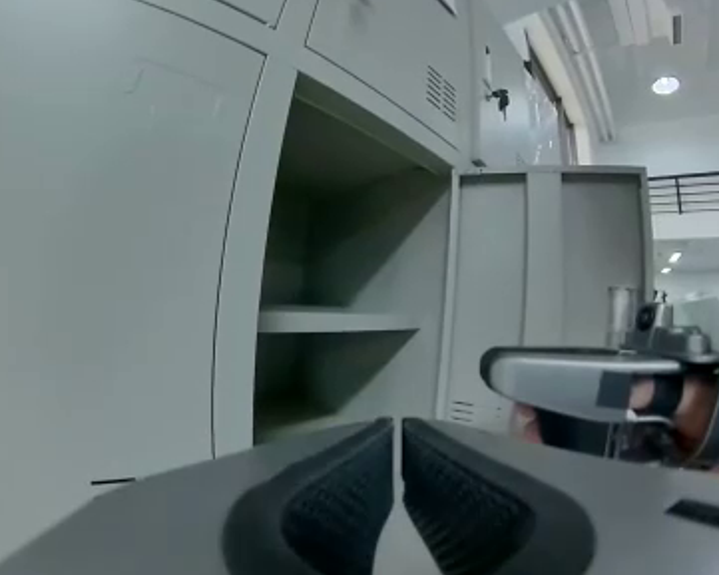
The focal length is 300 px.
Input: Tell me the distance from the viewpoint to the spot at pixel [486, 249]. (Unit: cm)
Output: Roughly 37.5 cm
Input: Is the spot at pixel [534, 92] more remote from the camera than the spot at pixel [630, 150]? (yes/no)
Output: No
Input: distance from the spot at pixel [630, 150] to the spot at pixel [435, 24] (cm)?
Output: Roughly 698.7 cm
